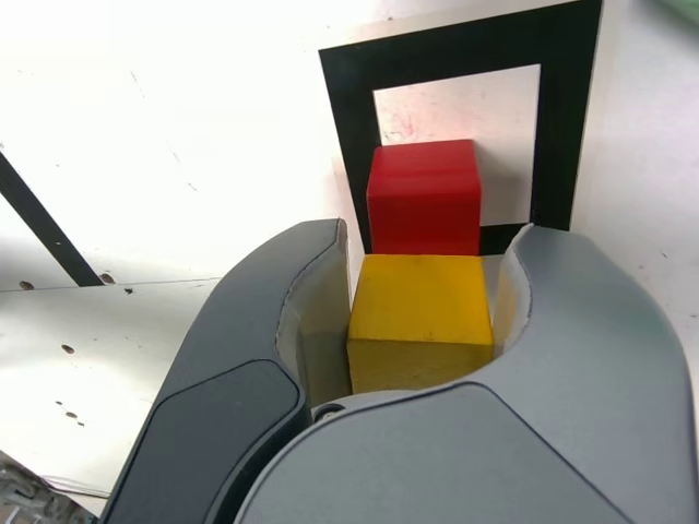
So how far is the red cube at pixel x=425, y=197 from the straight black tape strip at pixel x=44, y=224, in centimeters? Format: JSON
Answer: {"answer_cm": 21.8}
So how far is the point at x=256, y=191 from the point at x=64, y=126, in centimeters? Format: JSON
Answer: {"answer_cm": 9.3}
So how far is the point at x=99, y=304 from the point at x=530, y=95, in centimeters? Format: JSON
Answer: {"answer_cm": 27.7}
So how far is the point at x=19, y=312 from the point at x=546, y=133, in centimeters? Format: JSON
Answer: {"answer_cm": 35.0}
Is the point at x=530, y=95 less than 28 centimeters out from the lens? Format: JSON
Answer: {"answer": true}
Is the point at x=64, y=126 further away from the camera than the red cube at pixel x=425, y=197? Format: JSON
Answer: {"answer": true}
